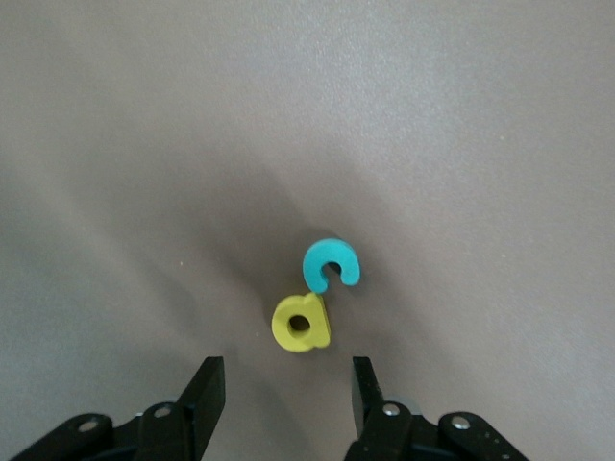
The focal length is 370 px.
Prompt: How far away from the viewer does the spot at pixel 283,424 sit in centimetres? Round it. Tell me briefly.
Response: 19 centimeters, roughly.

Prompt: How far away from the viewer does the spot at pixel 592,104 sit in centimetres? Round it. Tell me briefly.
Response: 15 centimeters, roughly.

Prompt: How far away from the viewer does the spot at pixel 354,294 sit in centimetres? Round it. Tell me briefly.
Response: 17 centimeters, roughly.

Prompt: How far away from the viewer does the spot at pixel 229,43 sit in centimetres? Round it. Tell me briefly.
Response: 15 centimeters, roughly.

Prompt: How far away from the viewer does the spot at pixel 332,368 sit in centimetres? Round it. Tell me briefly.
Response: 18 centimeters, roughly.

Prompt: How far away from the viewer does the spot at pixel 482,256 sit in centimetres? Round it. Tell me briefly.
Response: 16 centimeters, roughly.

